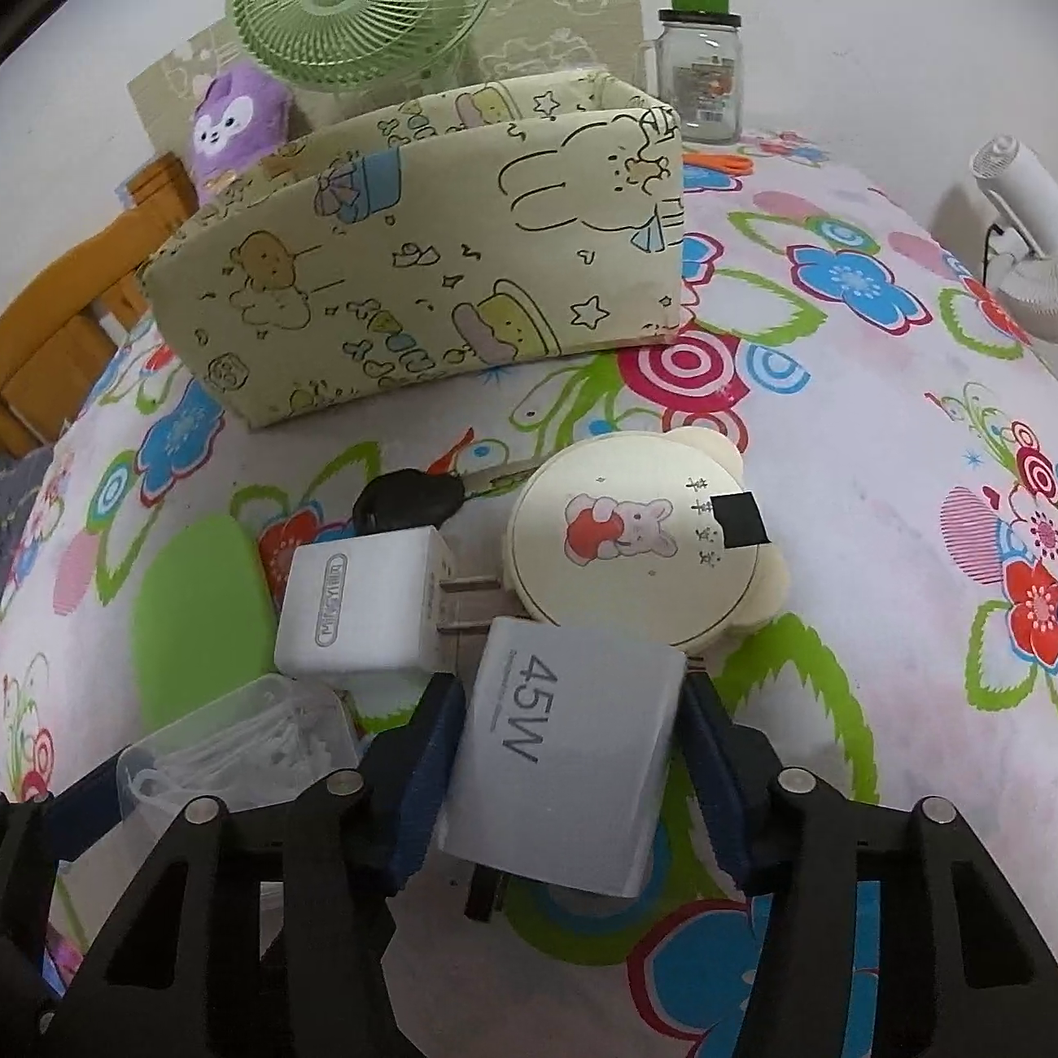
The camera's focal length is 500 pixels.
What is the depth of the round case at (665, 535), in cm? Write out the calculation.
Physical size ≈ 7.4 cm
Edge pixels: (519, 598), (753, 498)
Size in the image = √((753 − 519)² + (598 − 498)²) = 254 px
Depth = focal length × physical size ÷ size in the image = 500 × 7.4 ÷ 254 = 14.6 cm
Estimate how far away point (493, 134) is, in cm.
10.2
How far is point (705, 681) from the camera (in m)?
0.108
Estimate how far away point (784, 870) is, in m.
0.062
